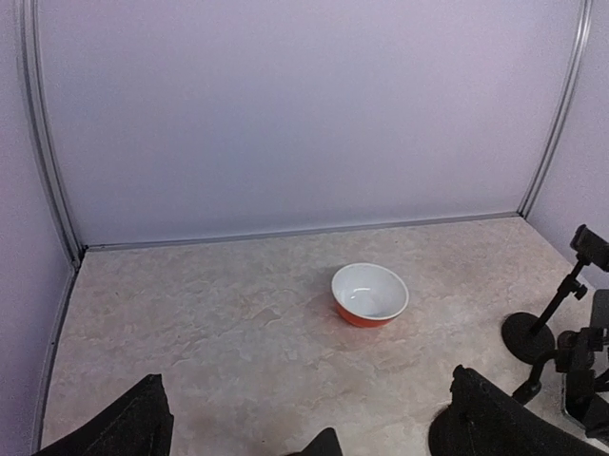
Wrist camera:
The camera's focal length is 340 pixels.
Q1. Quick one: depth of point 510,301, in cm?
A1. Roughly 56.3 cm

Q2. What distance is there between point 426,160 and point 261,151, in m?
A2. Roughly 0.360 m

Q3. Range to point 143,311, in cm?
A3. Roughly 47.0 cm

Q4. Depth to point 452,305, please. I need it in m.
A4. Roughly 0.547 m

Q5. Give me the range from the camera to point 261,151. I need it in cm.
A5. Roughly 58.6 cm

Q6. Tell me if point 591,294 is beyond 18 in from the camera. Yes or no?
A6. Yes

